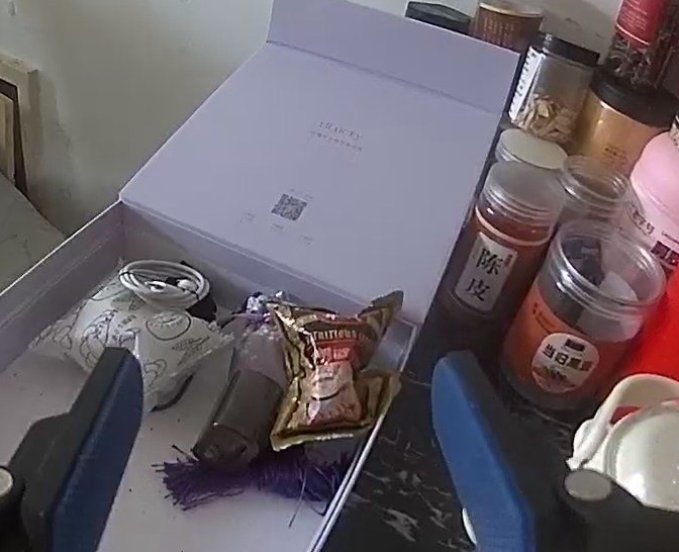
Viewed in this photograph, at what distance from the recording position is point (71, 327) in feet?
1.125

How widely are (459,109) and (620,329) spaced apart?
23.5cm

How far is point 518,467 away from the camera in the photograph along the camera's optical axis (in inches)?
3.52

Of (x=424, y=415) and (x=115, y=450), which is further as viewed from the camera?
(x=424, y=415)

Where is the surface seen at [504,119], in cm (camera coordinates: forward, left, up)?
(51.0, -14.4, 13.1)

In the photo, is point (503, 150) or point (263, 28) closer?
point (503, 150)

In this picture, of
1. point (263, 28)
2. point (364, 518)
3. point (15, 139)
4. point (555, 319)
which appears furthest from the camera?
point (15, 139)

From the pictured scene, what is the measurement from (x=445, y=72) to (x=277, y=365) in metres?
0.297

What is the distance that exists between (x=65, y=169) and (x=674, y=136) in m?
0.870

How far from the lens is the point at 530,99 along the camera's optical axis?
476mm

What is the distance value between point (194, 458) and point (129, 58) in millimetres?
589

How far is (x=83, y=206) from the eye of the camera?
3.117 feet

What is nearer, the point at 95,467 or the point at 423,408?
the point at 95,467

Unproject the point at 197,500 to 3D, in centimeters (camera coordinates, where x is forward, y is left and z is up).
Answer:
(32.2, 7.6, -12.6)

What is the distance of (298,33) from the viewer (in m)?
0.532

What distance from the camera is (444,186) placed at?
1.474 ft

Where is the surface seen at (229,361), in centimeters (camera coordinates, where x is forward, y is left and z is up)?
(40.1, 7.1, -5.7)

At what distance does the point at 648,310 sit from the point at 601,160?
0.148 metres

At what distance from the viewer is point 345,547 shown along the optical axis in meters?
0.325

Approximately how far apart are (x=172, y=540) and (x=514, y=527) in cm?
27.0

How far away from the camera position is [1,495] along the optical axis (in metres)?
0.072

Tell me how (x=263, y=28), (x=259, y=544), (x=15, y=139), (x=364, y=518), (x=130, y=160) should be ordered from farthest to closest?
(x=15, y=139), (x=130, y=160), (x=263, y=28), (x=364, y=518), (x=259, y=544)

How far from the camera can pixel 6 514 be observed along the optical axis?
7.1 centimetres
